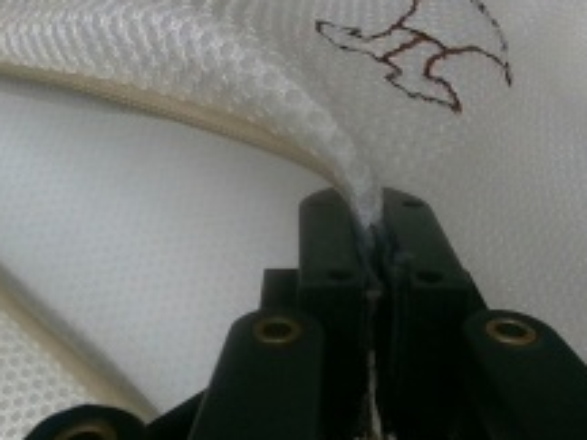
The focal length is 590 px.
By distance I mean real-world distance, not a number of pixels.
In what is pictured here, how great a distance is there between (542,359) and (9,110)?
190 mm

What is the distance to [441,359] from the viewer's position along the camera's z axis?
81mm

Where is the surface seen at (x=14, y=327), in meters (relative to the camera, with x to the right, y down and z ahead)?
(-0.083, 0.032, 0.178)

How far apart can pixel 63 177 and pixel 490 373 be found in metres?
0.167

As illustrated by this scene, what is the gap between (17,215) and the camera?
0.197 m

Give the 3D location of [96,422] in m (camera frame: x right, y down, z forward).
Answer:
(-0.021, 0.022, 0.064)

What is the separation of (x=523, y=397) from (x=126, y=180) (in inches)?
6.27

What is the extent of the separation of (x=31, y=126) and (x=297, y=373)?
16.7 centimetres

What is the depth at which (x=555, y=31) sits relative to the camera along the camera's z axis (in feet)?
0.774

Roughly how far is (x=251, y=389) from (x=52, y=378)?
125 mm

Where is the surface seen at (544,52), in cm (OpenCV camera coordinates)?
(10.0, -6.6, 23.1)

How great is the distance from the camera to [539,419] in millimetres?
59

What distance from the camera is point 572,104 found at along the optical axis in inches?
8.76

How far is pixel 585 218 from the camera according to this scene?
204 mm

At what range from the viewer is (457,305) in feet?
0.258

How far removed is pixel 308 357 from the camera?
0.070 meters

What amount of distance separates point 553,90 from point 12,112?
19.7 centimetres

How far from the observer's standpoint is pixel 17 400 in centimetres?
16.3
